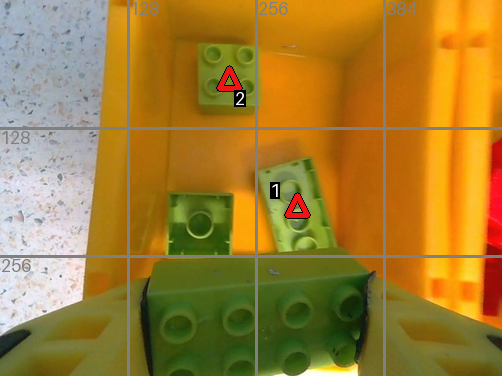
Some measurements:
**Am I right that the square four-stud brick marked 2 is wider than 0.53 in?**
yes

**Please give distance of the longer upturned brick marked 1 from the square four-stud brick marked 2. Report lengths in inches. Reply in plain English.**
The distance is about 3.0 in.

